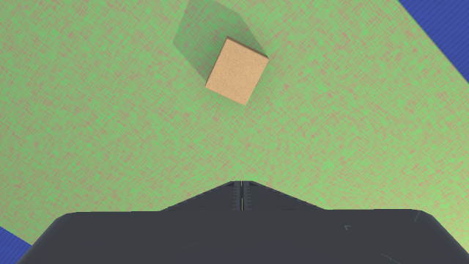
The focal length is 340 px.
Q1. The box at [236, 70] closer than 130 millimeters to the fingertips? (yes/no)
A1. No

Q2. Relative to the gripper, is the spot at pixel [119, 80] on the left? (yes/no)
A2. Yes

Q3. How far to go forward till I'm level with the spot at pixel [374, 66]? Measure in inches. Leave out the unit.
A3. 12.7

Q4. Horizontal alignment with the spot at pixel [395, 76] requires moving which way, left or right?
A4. right

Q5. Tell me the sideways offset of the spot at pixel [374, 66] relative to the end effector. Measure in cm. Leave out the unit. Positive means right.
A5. 17.4

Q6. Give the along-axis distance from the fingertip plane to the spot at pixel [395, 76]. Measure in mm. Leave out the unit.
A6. 324

